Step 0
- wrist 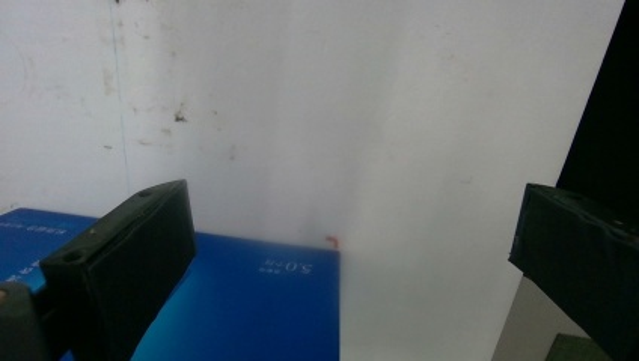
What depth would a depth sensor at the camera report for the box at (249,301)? 18.1 centimeters.
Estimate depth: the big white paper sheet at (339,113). 20.8 centimeters.
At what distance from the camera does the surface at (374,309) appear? 25.4 centimeters.
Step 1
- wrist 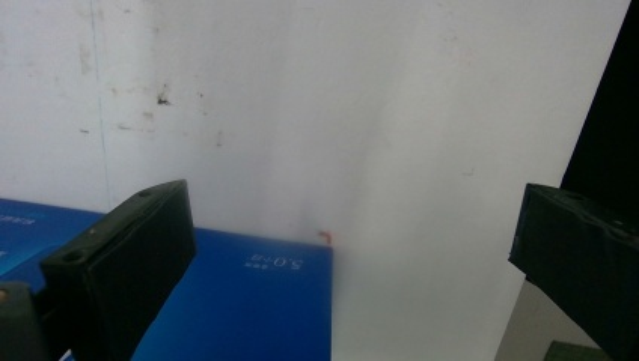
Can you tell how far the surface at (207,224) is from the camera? 22.2 centimeters.
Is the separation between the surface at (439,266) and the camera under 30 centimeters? Yes.
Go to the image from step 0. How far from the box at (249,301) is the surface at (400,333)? 14.1 centimeters.
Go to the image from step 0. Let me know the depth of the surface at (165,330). 15.9 centimeters.
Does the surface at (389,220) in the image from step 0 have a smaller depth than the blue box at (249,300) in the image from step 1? No.
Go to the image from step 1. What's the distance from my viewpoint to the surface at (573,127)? 19.5 centimeters.
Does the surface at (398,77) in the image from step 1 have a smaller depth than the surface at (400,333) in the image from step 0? Yes.
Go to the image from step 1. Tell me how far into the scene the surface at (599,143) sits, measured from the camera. 20.2 centimeters.
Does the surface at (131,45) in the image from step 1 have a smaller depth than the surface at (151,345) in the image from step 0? No.
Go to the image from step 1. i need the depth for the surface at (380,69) 18.9 centimeters.
